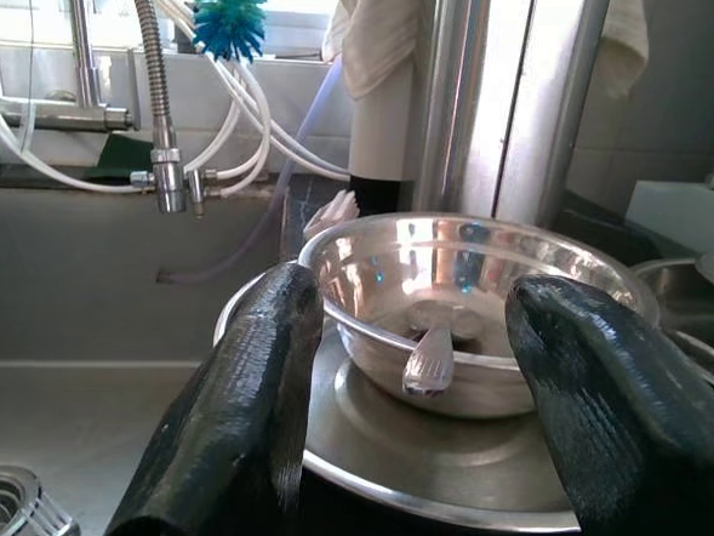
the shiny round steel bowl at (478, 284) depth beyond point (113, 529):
18.5 centimetres
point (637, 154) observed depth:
59.9 centimetres
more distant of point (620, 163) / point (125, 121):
point (620, 163)
